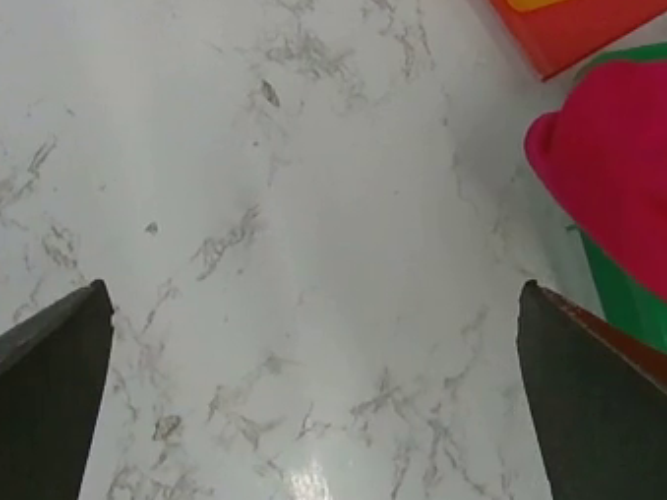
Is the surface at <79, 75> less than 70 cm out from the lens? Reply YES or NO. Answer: YES
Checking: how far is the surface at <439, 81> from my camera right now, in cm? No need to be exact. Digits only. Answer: 36
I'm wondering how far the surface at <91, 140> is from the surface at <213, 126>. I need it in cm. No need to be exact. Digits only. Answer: 5
